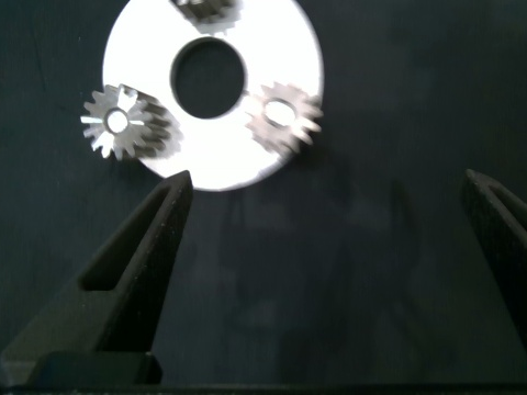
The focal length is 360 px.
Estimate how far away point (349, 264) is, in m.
0.237
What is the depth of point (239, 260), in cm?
24.2
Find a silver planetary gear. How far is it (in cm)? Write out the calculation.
Position in the image: (284, 110)
Edges: (279, 151), (290, 84)
Size in pixels = sqrt((290 - 279)**2 + (151 - 84)**2) = 68 px
Physical size ~ 4.2 cm
Depth = focal length * physical size / size in pixels = 360 * 4.2 / 68 = 22.2 cm
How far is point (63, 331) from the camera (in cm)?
6.7
